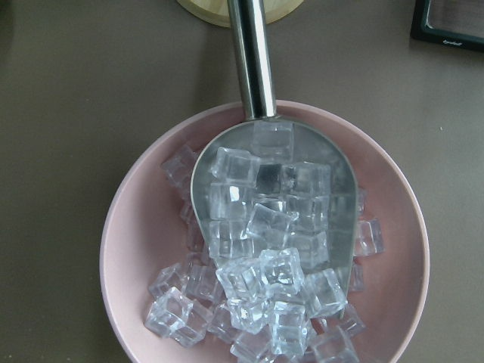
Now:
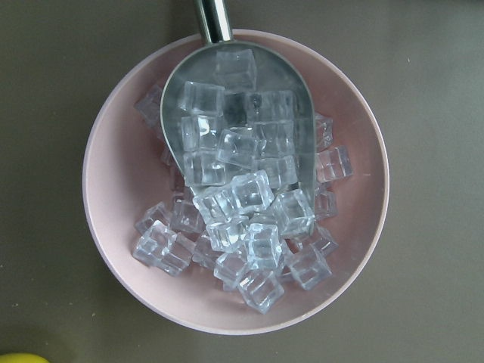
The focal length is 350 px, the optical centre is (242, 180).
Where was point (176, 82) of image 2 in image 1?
[211, 148]
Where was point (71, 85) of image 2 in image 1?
[91, 128]
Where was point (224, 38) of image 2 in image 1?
[268, 114]
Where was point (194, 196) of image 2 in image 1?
[217, 267]
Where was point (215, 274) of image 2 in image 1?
[231, 351]
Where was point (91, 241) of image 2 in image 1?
[96, 293]
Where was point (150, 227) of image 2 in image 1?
[165, 293]
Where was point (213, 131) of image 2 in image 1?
[243, 201]
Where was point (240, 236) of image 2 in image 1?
[263, 314]
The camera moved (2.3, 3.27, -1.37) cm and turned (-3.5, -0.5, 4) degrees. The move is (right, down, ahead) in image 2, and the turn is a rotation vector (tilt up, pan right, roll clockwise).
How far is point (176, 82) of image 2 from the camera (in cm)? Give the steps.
Same point in image 1: (211, 148)
Lens distortion: small
Corrected for the turn = (211, 148) rotated by (3.5, 0.5, -4) degrees = (211, 129)
Parallax in y = 129 - 82 = 47 px
Pixels from centre = 129 - 180 = -51 px
Depth = (focal length × move down - pixels from centre × move ahead) / parallax = (350 × 3.27 - (-51) × (-1.37)) / 47 = (1144.5 - 69.87) / 47 = 1074.63 / 47 = 22.9 cm
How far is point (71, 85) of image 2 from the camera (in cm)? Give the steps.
Same point in image 1: (91, 128)
Lens distortion: small
Corrected for the turn = (91, 128) rotated by (3.5, 0.5, -4) degrees = (89, 117)
Parallax in y = 117 - 85 = 32 px
Pixels from centre = 117 - 180 = -63 px
Depth = (focal length × move down - pixels from centre × move ahead) / parallax = (350 × 3.27 - (-63) × (-1.37)) / 32 = (1144.5 - 86.31) / 32 = 1058.19 / 32 = 33.1 cm
